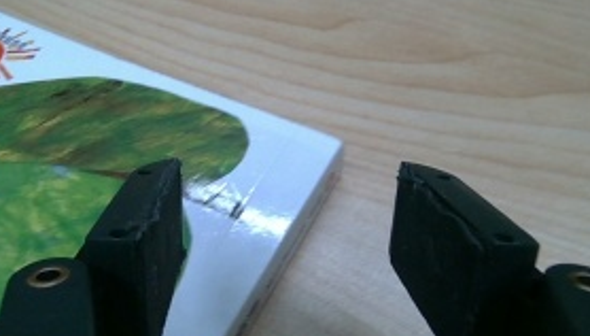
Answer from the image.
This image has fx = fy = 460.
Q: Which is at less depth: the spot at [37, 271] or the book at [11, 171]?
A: The spot at [37, 271].
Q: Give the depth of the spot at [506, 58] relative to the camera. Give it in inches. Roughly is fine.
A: 7 inches.
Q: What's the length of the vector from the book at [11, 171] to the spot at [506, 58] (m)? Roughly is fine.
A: 0.19 metres.
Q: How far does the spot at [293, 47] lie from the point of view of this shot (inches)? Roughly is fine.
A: 8 inches.
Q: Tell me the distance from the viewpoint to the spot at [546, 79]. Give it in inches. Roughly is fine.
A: 7 inches.
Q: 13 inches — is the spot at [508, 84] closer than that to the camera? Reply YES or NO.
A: YES.
